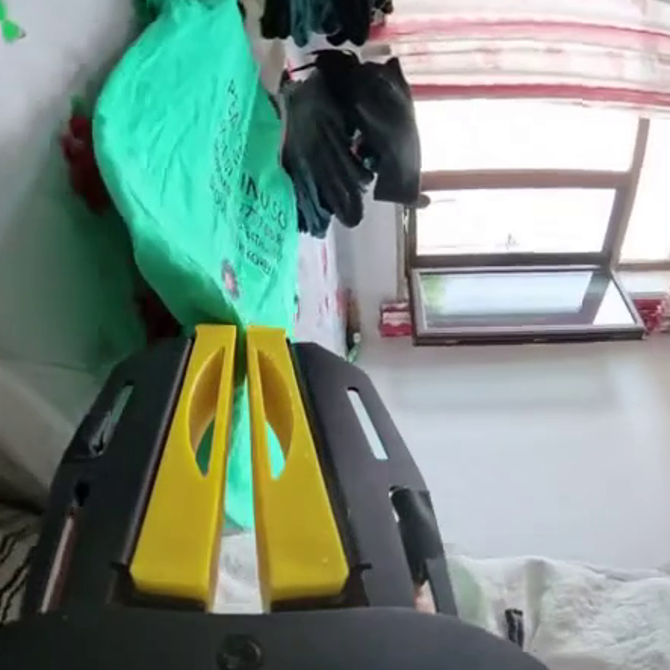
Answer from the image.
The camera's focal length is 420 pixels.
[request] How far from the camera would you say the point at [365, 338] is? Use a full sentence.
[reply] Looking through the camera, the point at [365, 338] is about 3.00 metres away.
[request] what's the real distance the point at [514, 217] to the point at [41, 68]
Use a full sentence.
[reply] As the crow flies, the point at [514, 217] to the point at [41, 68] is 2.88 metres.
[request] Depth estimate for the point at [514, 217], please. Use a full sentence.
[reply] The distance from the camera to the point at [514, 217] is 2.69 metres.
